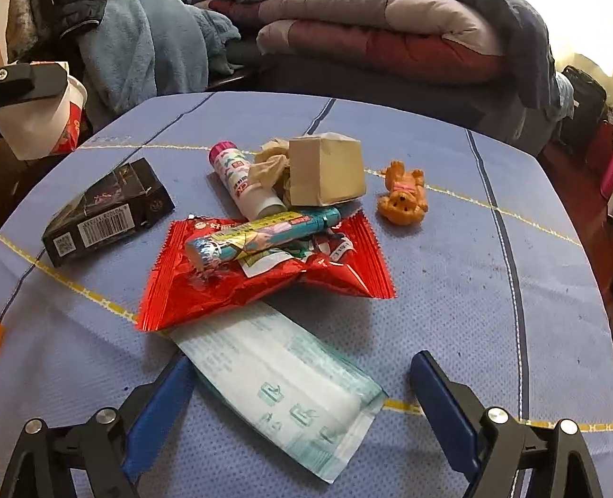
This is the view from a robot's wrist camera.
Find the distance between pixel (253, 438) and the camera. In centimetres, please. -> 9.3 cm
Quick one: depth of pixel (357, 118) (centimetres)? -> 27.9 cm
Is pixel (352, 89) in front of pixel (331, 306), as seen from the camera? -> no
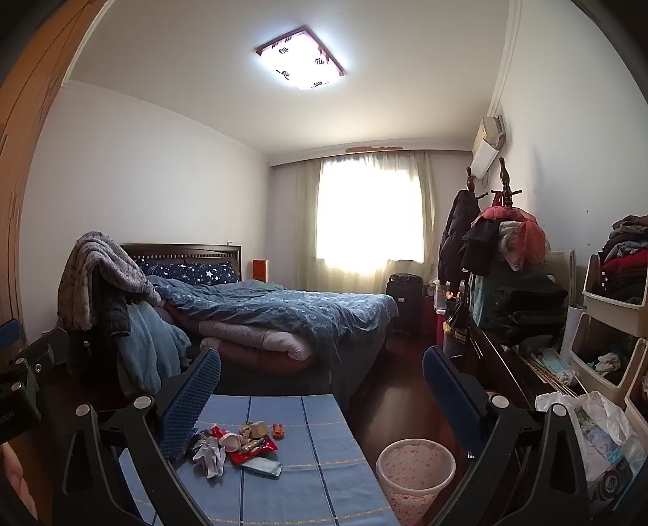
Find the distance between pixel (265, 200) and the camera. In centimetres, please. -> 385.3 cm
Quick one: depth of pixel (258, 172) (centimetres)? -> 361.6 cm
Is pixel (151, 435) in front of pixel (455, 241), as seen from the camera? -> yes
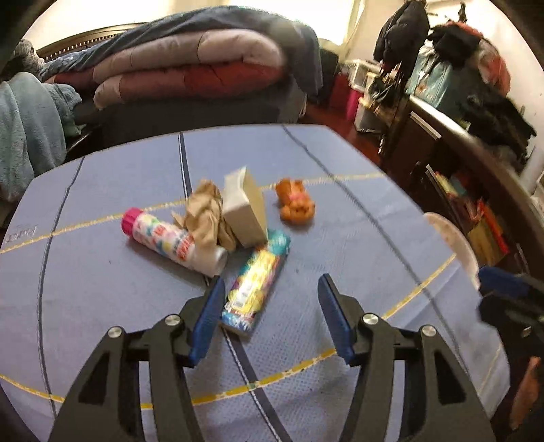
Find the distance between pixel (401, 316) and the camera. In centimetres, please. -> 13.4 cm
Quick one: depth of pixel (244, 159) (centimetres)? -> 23.7 cm
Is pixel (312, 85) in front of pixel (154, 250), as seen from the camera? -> no
